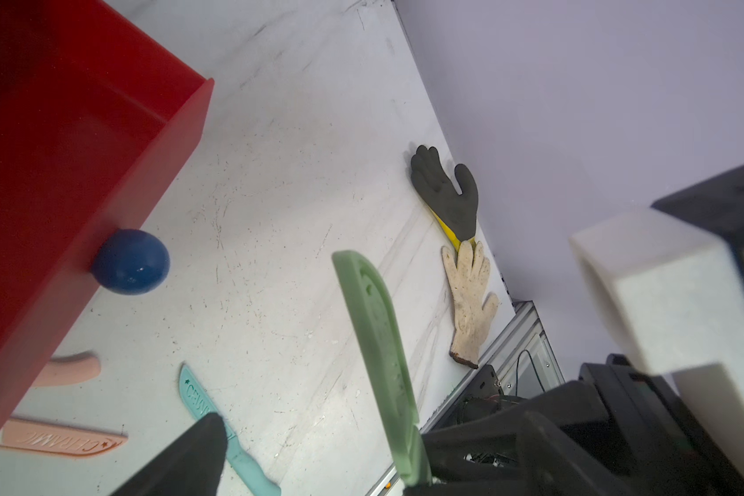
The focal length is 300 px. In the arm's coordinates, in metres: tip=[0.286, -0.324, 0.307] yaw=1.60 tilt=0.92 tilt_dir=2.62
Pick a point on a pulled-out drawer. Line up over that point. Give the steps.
Pulled-out drawer: at (51, 299)
Spot straight below the gripper: (229, 375)
Error right in the image ≈ -0.099 m
Error up in the image ≈ 0.042 m
Image right, in the arm's axes = (cos(yaw), sin(yaw)) = (cos(1.60), sin(1.60)) = (-0.029, 1.000)
Image up, in the arm's axes = (-sin(yaw), cos(yaw)) = (-1.000, -0.029)
Move = error right × image right + error up × image up = -0.099 × (-0.029, 1.000) + 0.042 × (-1.000, -0.029) = (-0.039, -0.100) m
New position = tip + move = (0.286, -0.324) + (-0.039, -0.100) = (0.247, -0.424) m
Length of the move = √((-0.039)² + (-0.100)²) = 0.107 m
Already lined up (within 0.02 m)? 0.107 ≥ 0.02, so no
